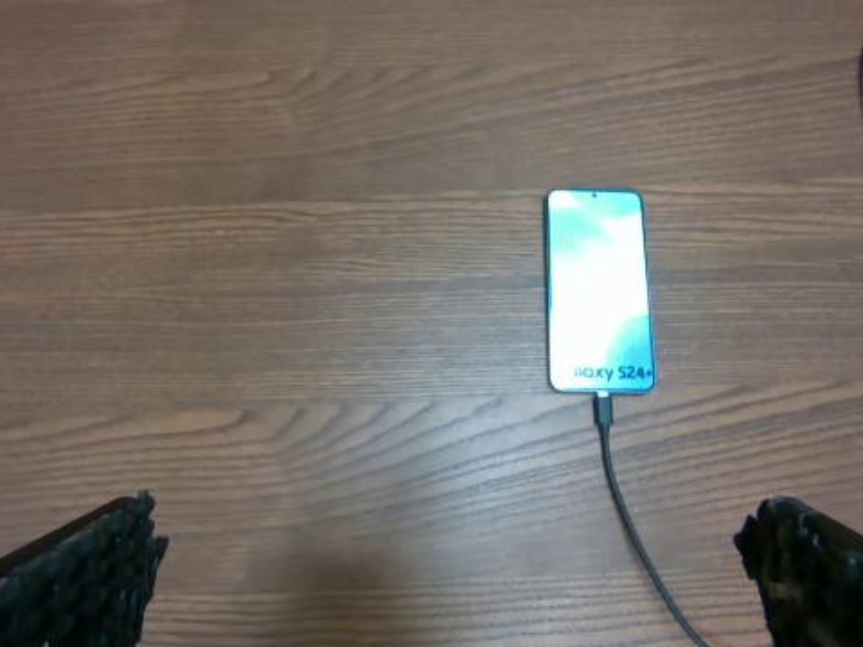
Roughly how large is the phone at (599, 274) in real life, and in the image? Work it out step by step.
True size ~ 15.6 cm
Opposite edges: (597, 190), (602, 391)
Size in pixels = sqrt((602 - 597)**2 + (391 - 190)**2) = 201 px
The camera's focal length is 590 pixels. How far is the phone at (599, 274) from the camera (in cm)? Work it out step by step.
Depth = focal length * true size / size in pixels = 590 * 15.6 / 201 = 45.8 cm
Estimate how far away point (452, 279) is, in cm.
44.1
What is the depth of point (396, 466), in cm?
40.4
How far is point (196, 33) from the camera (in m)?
0.496
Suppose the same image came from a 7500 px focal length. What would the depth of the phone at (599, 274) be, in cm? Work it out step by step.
Depth = focal length * true size / size in pixels = 7500 * 15.6 / 201 = 582.1 cm
